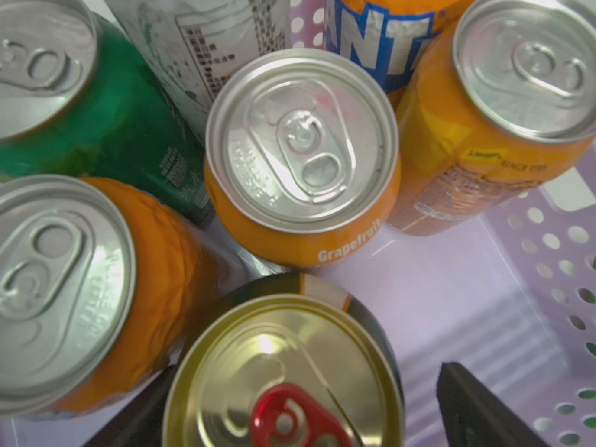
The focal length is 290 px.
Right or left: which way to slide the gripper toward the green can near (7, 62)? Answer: Left, no doubt.
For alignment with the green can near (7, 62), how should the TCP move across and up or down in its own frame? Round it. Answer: The gripper should go 9 cm to the left and 8 cm up.
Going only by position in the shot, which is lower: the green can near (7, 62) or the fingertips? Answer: In the shot, the fingertips appear lower than the green can near (7, 62).
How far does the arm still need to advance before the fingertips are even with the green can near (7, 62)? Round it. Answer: That'd be 3 cm.
